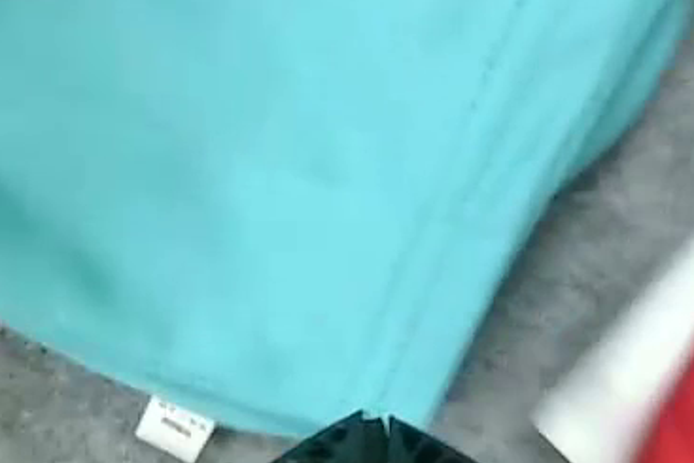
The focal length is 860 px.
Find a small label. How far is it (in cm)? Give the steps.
Position in the image: (176, 431)
Opposite edges: (145, 414), (204, 444)
Size in pixels = sqrt((204 - 145)**2 + (444 - 414)**2) = 66 px
Physical size ~ 1.4 cm
Depth = focal length * physical size / size in pixels = 860 * 1.4 / 66 = 18.2 cm
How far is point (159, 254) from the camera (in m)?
0.167
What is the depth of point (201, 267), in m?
0.168
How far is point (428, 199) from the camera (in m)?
0.166
